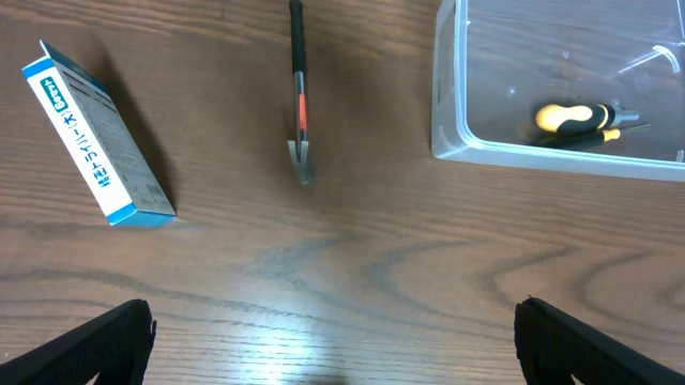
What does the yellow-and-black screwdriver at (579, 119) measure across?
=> approximately 2.8 centimetres
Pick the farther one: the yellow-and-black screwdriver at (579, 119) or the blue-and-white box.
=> the yellow-and-black screwdriver
